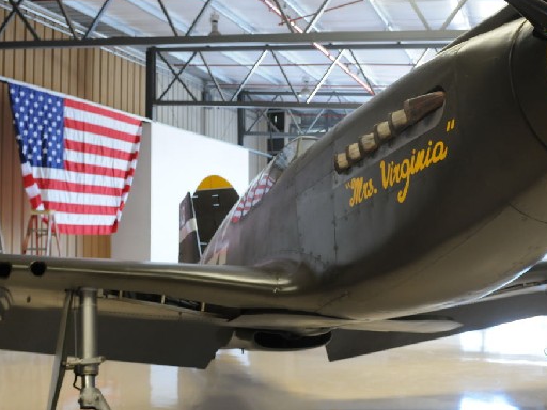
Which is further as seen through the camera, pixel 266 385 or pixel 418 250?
pixel 266 385

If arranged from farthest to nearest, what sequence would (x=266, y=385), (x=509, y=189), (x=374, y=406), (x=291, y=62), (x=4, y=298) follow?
(x=291, y=62) > (x=266, y=385) > (x=374, y=406) > (x=4, y=298) > (x=509, y=189)

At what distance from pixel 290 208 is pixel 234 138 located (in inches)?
683

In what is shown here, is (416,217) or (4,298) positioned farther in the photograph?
(4,298)

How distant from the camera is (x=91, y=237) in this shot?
43.1 feet

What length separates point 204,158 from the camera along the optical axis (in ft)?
49.5

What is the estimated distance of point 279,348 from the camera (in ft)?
12.7

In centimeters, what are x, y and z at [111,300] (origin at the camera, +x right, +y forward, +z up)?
(-75, 324, -44)

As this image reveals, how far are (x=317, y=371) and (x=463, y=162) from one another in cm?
393

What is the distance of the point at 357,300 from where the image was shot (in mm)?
2803

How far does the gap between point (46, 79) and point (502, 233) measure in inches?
430

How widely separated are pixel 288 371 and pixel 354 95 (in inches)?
554

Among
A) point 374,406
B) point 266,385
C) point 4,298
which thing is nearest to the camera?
point 4,298

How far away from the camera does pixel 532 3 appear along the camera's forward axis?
191cm

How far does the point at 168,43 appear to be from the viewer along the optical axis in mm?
9460

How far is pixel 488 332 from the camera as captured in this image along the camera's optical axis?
8428 millimetres

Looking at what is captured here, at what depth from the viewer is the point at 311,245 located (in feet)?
10.2

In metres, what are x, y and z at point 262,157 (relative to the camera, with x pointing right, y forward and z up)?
(-0.37, 23.05, 1.57)

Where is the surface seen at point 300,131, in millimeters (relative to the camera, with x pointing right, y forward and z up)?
(848, 21731, 2276)

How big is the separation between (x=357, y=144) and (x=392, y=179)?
11.5 inches

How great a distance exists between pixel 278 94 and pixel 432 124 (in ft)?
53.8

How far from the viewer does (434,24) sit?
39.8 ft

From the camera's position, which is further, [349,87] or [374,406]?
[349,87]
